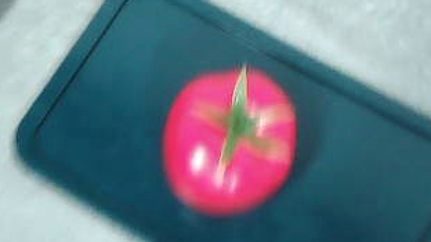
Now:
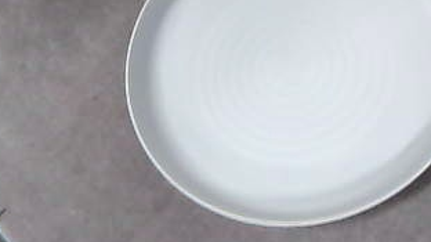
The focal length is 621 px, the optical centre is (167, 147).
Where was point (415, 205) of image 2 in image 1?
out of view
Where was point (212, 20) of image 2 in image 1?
out of view
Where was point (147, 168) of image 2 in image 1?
out of view
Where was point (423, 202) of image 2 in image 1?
out of view
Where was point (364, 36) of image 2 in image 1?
out of view
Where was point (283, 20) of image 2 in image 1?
out of view
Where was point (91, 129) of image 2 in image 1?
out of view
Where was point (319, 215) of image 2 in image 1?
out of view
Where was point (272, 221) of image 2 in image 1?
out of view
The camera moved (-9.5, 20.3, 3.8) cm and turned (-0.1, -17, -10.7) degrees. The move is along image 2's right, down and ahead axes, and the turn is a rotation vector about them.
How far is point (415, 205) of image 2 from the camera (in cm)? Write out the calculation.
Same point in image 1: out of view, so can't triangulate
Depth ≈ 31.2 cm
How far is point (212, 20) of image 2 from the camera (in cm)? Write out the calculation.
Same point in image 1: out of view, so can't triangulate
Depth ≈ 37.1 cm
